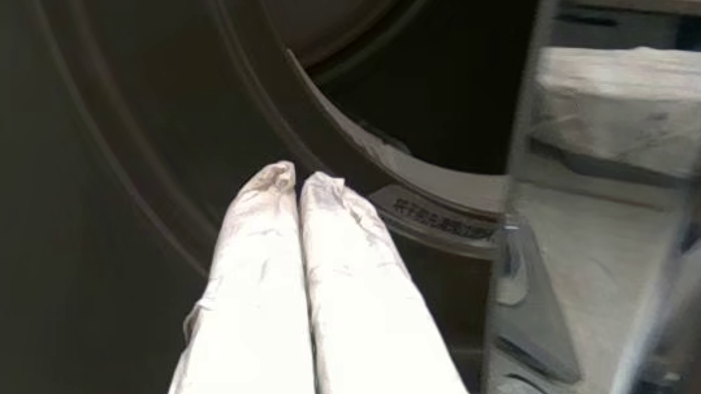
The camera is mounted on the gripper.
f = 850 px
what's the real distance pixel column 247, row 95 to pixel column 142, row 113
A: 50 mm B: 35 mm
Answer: A
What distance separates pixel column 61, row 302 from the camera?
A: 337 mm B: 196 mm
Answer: A
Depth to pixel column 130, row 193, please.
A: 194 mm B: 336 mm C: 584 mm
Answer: B
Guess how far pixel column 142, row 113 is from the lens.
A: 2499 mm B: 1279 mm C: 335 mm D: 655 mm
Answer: C
